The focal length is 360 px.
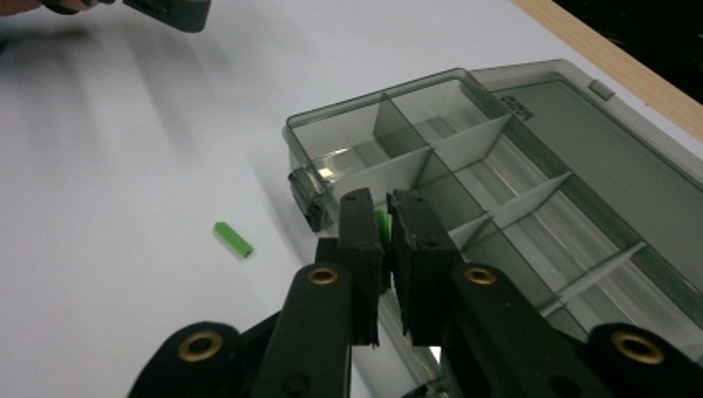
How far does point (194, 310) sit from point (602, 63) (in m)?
0.449

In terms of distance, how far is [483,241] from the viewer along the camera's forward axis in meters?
0.184

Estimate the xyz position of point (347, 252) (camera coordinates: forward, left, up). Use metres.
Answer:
(0.075, 0.001, -0.011)

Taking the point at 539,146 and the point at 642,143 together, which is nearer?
the point at 539,146

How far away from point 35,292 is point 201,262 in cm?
7.5

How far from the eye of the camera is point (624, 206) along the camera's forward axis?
24.0 centimetres

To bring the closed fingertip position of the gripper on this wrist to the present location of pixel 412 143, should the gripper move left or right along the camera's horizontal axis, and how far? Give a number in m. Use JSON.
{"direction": "right", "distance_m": 0.027}

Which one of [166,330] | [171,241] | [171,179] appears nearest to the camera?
[166,330]

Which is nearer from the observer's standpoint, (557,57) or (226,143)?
(226,143)

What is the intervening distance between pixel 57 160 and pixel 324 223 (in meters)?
0.165

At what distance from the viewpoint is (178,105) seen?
24.8 centimetres

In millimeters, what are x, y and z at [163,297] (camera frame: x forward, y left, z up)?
(176, 92, -49)

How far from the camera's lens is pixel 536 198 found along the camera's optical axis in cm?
20.2

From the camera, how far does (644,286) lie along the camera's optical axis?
0.190 m

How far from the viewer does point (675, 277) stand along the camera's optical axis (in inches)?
6.64

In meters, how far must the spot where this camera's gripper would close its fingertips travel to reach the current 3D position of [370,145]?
0.140

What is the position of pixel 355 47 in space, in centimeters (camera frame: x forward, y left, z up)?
(30.9, -0.4, 13.0)

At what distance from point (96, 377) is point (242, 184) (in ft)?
0.378

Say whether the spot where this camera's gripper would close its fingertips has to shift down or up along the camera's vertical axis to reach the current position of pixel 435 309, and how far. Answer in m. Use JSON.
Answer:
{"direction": "down", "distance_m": 0.017}

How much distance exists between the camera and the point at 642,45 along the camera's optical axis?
1.481m

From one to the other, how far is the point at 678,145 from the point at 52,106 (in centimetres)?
44.6

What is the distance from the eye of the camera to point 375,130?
0.241m

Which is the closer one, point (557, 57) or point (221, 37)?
point (221, 37)

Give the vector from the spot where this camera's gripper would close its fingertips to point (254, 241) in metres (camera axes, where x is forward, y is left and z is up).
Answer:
(0.086, 0.062, -0.017)

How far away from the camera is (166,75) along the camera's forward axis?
0.263 metres

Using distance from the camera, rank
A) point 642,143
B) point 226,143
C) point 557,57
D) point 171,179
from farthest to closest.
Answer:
point 557,57 → point 642,143 → point 226,143 → point 171,179

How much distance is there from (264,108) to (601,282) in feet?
0.787
